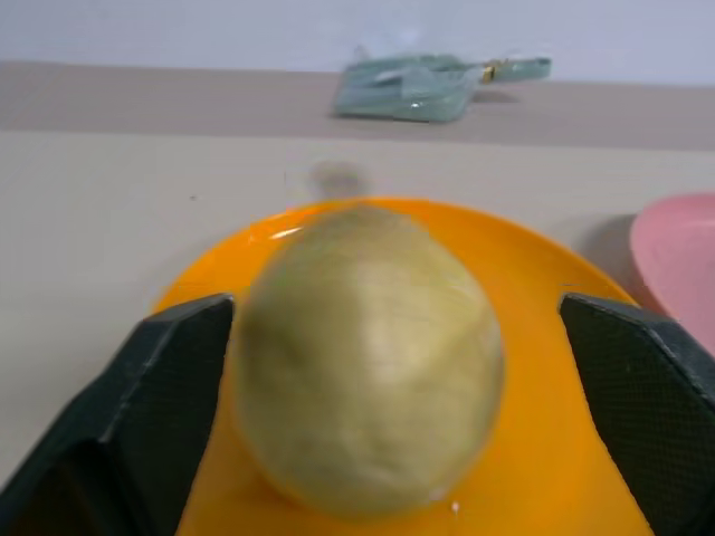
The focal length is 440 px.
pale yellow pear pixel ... x=369, y=357
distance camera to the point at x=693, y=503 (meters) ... 0.06
